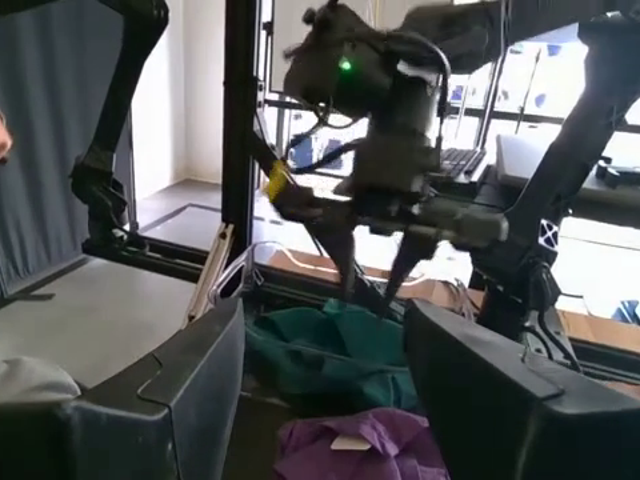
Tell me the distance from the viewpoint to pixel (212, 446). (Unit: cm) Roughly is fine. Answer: 8 cm.
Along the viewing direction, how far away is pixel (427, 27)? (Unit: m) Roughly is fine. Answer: 0.34 m.
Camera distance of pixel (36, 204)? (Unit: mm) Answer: 2006 mm.
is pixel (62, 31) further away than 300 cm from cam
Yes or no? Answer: No.
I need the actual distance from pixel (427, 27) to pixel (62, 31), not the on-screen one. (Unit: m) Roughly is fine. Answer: 2.14 m.
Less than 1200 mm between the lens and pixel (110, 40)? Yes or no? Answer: No.
